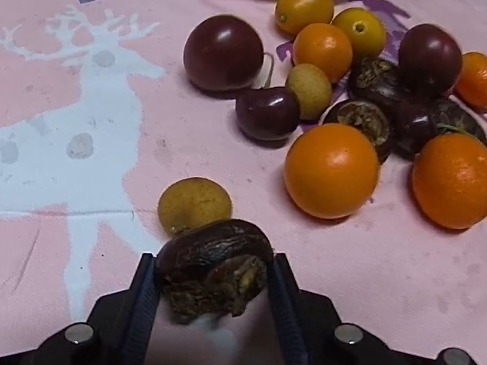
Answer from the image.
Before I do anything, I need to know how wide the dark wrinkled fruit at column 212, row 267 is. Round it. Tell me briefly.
Around 4 cm across.

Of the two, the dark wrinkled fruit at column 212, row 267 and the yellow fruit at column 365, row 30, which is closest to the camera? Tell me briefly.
Going with the dark wrinkled fruit.

